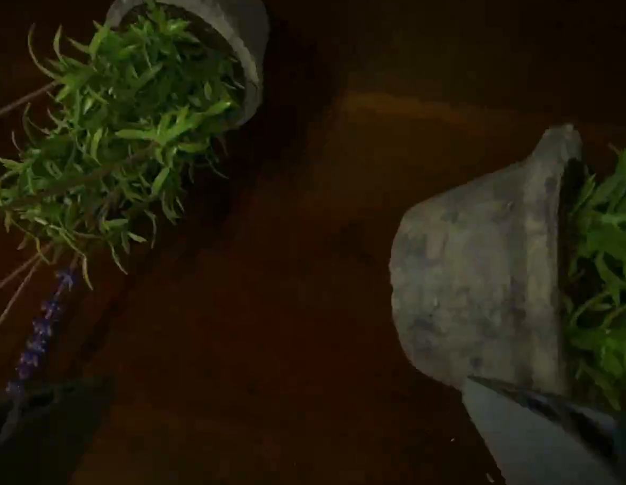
**Checking: how far is point (194, 93) from my camera right now? Round it. Tell me briefly.**
Point (194, 93) has a depth from the camera of 10 inches.

**From this vantage point, how far off is point (295, 99)? Round it. Tell me briefly.**
Point (295, 99) sits 13 inches from the camera.

**How far away does point (219, 323) sit from the point where this was shot? Round it. Tell me briefly.**
Point (219, 323) appears at a camera distance of 9 inches.

**Tell me how far it is between point (303, 209) and point (219, 323). Round it. Tell me briefly.**
Going straight from point (303, 209) to point (219, 323) covers 3 inches.

**Please compare point (479, 112) and point (476, 7) and say which is nearer to the camera. Tell me briefly.**
Depth-wise, of point (479, 112) and point (476, 7), the nearer is point (476, 7).

**I want the one farther from the camera, point (606, 455) or point (303, 209). Tell me briefly.**
Of point (606, 455) and point (303, 209), the one with the larger depth is point (303, 209).

**Could you tell me how far apart point (476, 7) and point (606, 455) really are? Round it. Tell me briefly.**
The distance from point (476, 7) to point (606, 455) is 10 inches.

